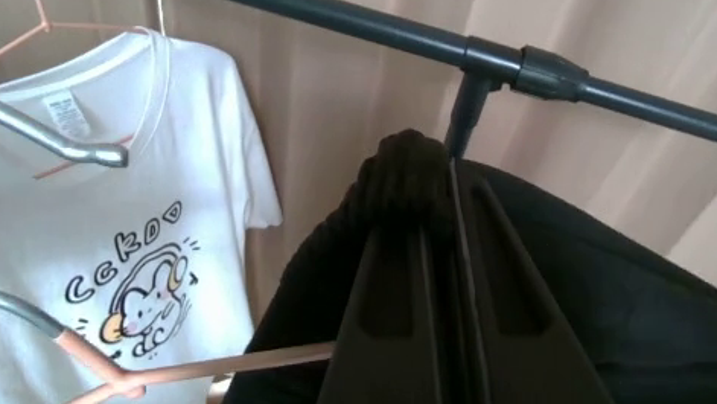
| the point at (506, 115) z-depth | 66.3 centimeters |
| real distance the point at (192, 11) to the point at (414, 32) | 40.2 centimeters |
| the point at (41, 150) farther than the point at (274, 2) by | 11.8 centimeters |
